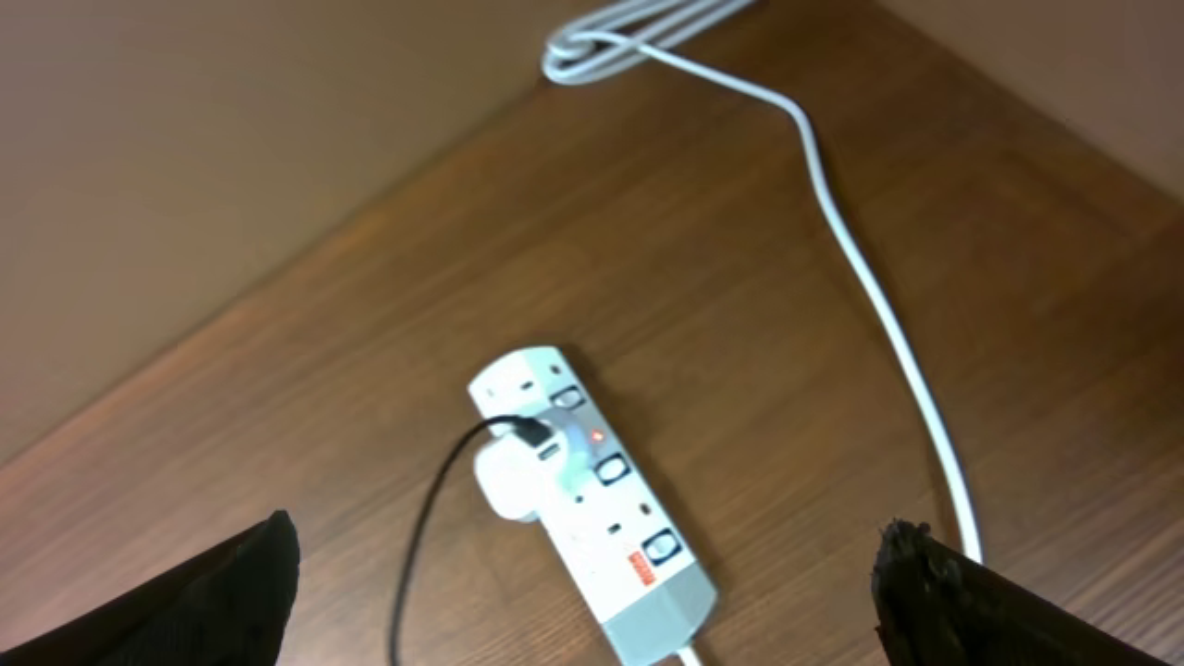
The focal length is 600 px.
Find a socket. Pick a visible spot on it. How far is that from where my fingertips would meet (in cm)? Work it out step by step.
Where the fingertips would meet: pixel (585, 551), depth ≈ 9.5 cm
Socket: pixel (620, 537), depth ≈ 35.0 cm
Forward = object depth - fingertip depth = 35.0 - 9.5 = 25.5 cm
Right of the fingertips ≈ 2.0 cm
Down from the fingertips ≈ 8.5 cm
Distance = √(forward² + right² + down²) = √(25.5² + 2.0² + 8.5²) = 27.0 cm
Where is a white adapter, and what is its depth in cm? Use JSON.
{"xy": [509, 470], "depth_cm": 34.8}
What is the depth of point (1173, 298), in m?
0.355
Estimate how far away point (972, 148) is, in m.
0.418
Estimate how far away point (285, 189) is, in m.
0.470
